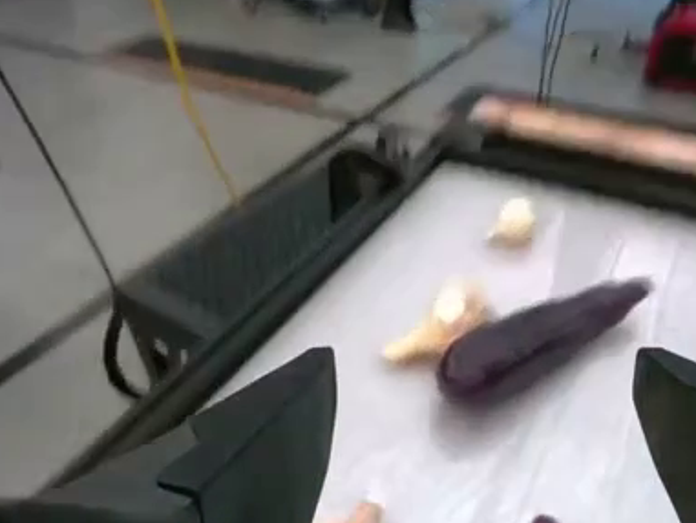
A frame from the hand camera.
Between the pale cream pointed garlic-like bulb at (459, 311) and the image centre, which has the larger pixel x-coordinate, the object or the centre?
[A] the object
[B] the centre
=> A
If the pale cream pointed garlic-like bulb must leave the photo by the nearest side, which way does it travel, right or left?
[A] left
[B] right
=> B
